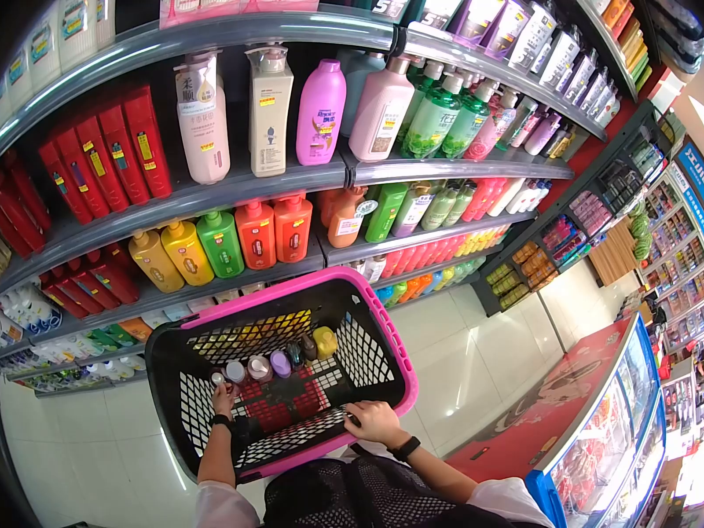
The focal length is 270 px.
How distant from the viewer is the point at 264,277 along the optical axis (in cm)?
76.5

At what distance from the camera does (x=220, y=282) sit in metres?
0.685

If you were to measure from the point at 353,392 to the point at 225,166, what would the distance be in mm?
784

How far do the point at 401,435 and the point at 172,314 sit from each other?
30.41 inches

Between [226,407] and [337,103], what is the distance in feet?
2.291

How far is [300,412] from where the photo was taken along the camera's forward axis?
86.1cm

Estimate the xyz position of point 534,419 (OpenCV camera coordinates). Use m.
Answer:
(0.942, 0.810, 0.992)

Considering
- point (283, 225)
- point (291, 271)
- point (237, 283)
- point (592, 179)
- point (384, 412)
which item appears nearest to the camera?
point (384, 412)

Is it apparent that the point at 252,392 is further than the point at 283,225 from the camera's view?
Yes

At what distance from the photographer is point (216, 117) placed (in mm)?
313

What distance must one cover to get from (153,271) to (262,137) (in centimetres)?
42.2

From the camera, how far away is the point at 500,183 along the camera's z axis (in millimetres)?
856

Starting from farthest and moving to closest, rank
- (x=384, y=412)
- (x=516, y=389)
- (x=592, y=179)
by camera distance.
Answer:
(x=516, y=389) > (x=592, y=179) > (x=384, y=412)

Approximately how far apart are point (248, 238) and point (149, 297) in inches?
14.46

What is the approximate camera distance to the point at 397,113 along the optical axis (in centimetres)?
42.0

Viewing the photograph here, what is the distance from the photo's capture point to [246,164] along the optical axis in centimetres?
43.2

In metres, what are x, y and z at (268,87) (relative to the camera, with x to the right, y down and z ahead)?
(-0.119, -0.244, 0.302)

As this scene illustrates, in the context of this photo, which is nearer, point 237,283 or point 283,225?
point 283,225

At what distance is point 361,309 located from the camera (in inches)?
27.30

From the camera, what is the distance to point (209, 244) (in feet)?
1.764

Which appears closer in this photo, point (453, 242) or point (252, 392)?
point (252, 392)

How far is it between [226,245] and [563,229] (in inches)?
60.70

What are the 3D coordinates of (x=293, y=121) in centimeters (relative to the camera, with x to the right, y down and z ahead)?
(-10.0, -23.8, 39.9)
